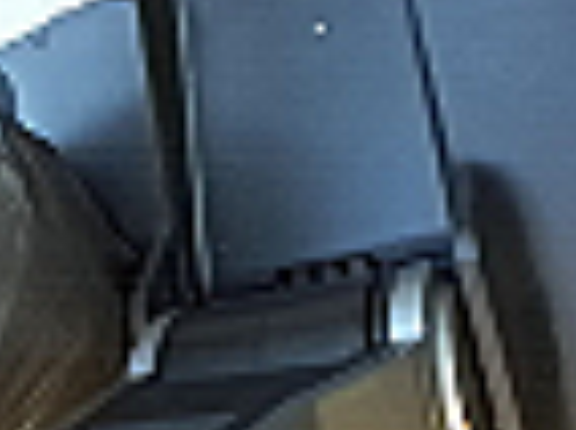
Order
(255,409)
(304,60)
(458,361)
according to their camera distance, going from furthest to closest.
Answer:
1. (304,60)
2. (458,361)
3. (255,409)

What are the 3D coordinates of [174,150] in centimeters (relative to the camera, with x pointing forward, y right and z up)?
(50.9, -8.0, 4.6)

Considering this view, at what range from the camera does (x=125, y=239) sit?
1.634 feet

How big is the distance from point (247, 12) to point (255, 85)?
5.1 cm

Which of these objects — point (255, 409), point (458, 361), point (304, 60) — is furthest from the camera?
point (304, 60)

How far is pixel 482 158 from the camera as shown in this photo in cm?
40.5

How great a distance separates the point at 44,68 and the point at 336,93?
0.768ft

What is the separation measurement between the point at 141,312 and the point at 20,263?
101 mm

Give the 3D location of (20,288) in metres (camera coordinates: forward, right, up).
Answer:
(0.360, -0.133, -0.036)

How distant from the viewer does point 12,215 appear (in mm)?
359

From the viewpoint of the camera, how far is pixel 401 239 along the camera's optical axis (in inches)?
17.36

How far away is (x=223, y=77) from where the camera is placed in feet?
1.645

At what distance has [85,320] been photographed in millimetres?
411

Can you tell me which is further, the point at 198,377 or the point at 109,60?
the point at 109,60

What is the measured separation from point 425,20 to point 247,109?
0.442 ft

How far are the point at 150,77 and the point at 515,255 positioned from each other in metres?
0.281

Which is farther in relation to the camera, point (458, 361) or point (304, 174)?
point (304, 174)

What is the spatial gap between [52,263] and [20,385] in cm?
6.5

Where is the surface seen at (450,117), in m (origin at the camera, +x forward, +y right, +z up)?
(0.417, 0.091, 0.055)

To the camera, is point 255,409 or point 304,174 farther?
point 304,174

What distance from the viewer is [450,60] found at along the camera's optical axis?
419mm

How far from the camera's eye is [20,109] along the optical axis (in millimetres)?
553

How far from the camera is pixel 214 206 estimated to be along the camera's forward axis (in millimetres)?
505
